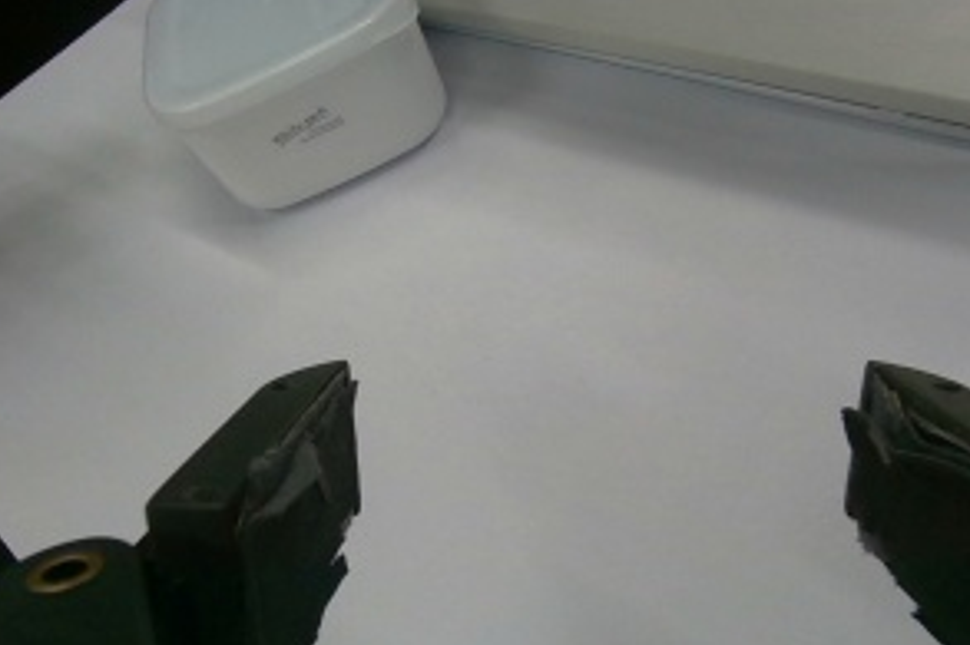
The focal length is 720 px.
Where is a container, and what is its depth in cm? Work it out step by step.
Pixel: (289, 77)
Edges: (147, 89), (445, 89)
Size in the image = 445 − 147 = 298 px
Physical size ≈ 11.6 cm
Distance from the camera = focal length × physical size / size in the image = 720 × 11.6 / 298 = 28.0 cm
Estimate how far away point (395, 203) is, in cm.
29.9
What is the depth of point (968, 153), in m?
0.235
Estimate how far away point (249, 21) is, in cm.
28.5
